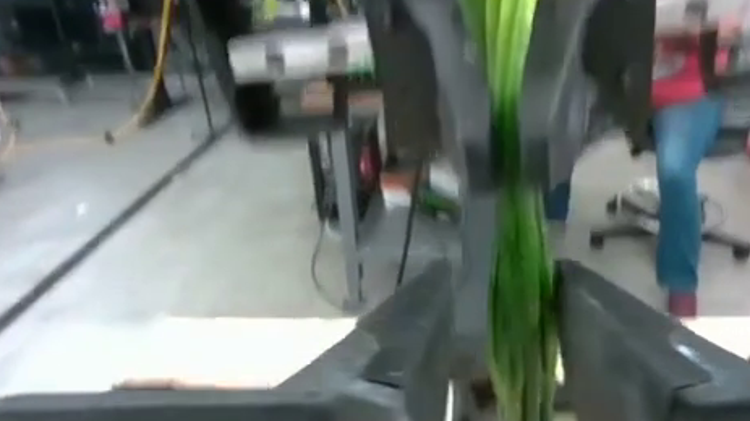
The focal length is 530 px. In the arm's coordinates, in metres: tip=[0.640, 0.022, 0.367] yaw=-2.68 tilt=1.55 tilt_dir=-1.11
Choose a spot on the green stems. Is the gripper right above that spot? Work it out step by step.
Green stems: at (515, 287)
Going straight down, the gripper lands at: (502, 286)
Offset right in the picture ≈ 0.002 m
Offset up in the picture ≈ -0.005 m
Picture right, in the arm's axes = (cos(yaw), sin(yaw)) = (cos(-2.68), sin(-2.68)) = (-0.895, -0.445)
Picture up, in the arm's axes = (-sin(yaw), cos(yaw)) = (0.445, -0.895)
Move = offset right * picture right + offset up * picture up = 0.002 * (-0.895, -0.445) + (-0.005) * (0.445, -0.895) = (-0.004, 0.004) m
Target = tip + move = (0.640, 0.022) + (-0.004, 0.004) = (0.636, 0.026) m
Length of the move = sqrt((-0.004)^2 + 0.004^2) = 0.006 m
Lined up (within 0.02 m)? 0.006 < 0.02, so yes
